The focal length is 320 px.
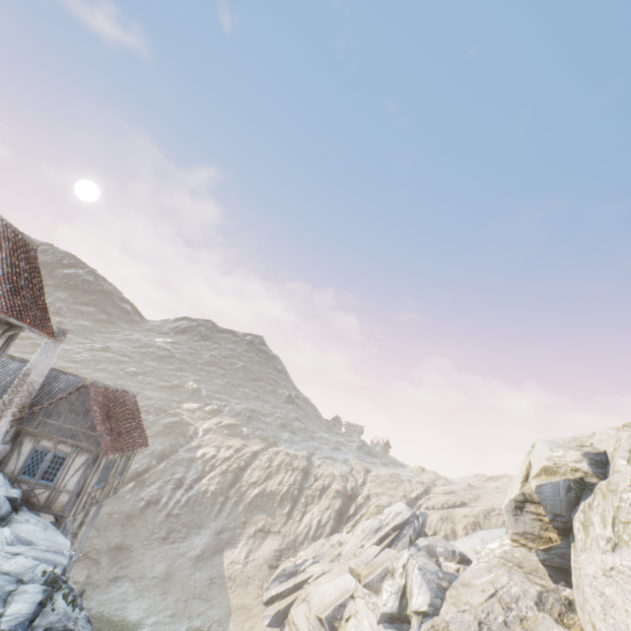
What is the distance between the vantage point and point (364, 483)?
54.1 metres

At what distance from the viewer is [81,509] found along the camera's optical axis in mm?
15719

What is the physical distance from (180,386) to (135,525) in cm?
4312

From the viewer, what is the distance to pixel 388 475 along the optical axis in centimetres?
5822

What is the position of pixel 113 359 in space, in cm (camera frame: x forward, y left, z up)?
(7275, 4649, -1012)

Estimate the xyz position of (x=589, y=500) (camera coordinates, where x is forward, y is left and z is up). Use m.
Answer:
(20.16, -17.48, -11.81)

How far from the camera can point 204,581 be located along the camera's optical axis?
29500 millimetres

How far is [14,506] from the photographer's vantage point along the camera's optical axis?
43.5ft

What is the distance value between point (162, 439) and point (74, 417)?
38020 mm

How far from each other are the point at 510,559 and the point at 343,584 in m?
13.7

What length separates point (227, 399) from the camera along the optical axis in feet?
261

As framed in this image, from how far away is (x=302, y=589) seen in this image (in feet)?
97.2

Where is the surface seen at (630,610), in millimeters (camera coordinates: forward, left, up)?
(14656, -14633, -13717)

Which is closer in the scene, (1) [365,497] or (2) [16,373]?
(2) [16,373]

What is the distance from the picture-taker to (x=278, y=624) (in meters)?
26.4

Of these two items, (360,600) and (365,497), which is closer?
(360,600)

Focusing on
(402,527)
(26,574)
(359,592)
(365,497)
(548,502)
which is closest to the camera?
(26,574)

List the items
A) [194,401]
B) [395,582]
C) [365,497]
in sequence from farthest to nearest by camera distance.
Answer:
[194,401] → [365,497] → [395,582]

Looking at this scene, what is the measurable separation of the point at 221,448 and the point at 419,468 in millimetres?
45326

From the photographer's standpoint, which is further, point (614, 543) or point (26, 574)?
point (614, 543)

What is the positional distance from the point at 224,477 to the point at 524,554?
36.1 meters

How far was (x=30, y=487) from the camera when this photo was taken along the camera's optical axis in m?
14.8

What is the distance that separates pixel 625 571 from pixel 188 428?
2196 inches
